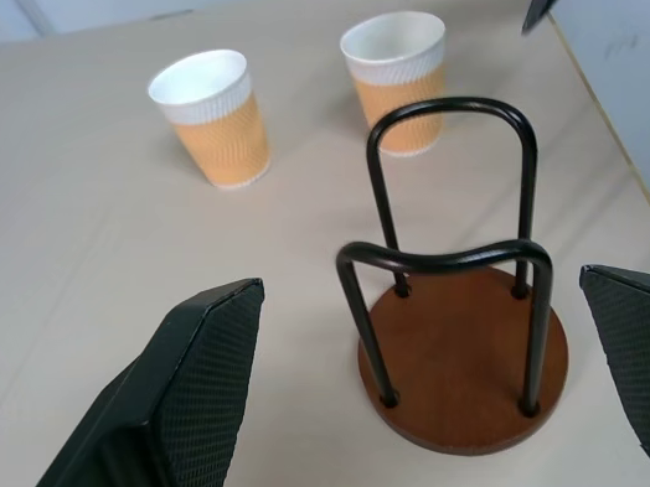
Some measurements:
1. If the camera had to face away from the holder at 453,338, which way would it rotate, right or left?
left
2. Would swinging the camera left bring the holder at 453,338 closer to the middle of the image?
no
